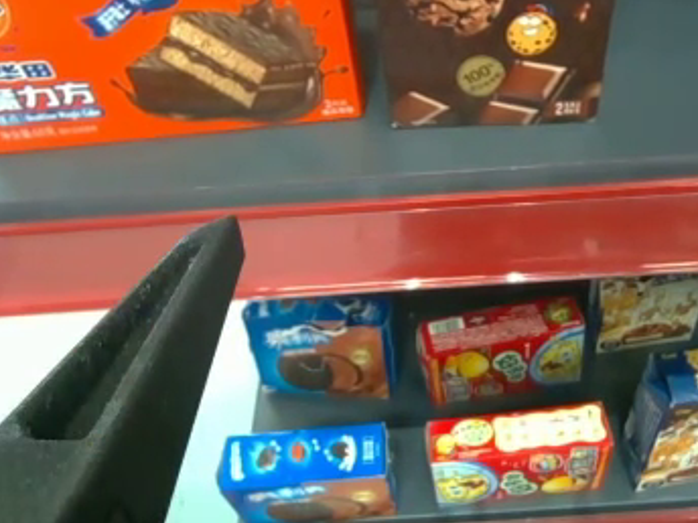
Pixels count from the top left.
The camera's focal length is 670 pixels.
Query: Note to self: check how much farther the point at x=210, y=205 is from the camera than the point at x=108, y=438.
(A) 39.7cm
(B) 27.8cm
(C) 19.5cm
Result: C
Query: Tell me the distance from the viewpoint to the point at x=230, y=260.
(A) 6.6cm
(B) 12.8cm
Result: B
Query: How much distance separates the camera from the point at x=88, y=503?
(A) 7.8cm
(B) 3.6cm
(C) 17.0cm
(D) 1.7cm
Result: A
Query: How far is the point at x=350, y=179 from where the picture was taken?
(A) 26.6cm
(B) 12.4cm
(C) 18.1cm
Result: A
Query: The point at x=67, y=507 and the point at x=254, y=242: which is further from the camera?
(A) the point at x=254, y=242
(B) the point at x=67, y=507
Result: A
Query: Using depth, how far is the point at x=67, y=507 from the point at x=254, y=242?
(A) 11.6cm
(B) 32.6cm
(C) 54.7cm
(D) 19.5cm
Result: D
